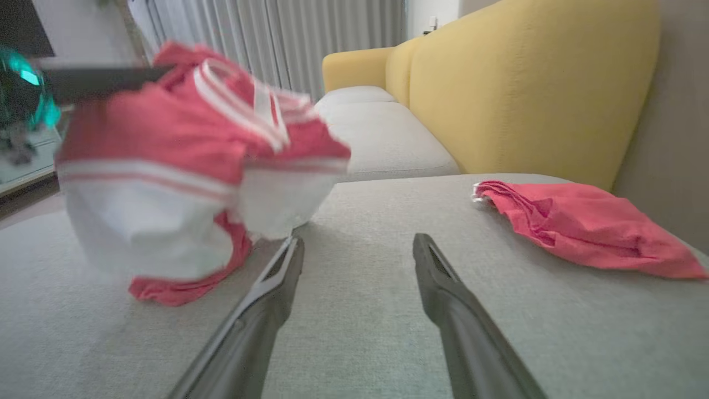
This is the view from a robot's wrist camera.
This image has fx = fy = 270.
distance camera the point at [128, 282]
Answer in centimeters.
approx. 26.5 centimeters
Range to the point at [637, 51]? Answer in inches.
approx. 18.5 inches
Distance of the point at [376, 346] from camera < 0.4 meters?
yes
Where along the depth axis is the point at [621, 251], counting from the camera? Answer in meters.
approx. 0.230 meters
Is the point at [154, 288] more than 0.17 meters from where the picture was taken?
yes
